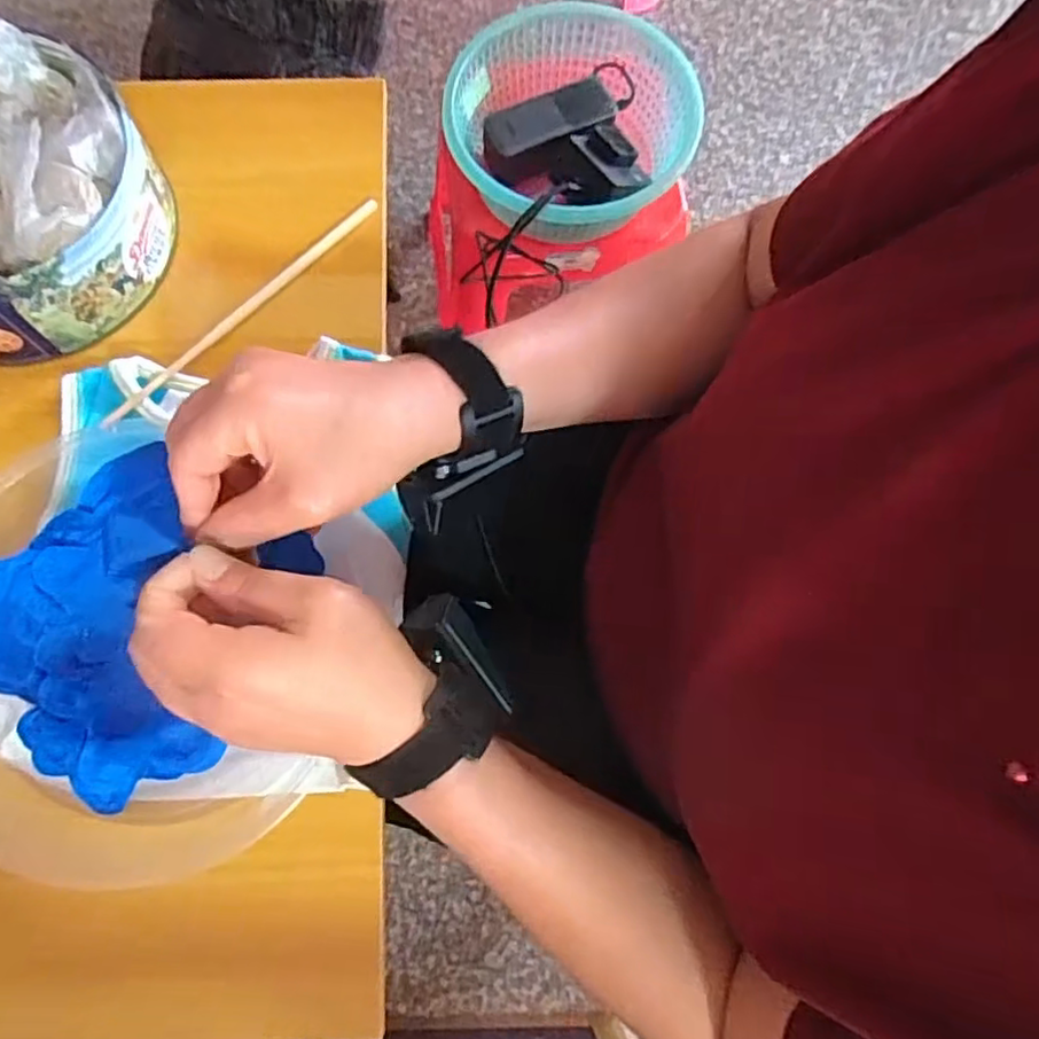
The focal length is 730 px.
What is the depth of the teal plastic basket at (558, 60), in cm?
73.9
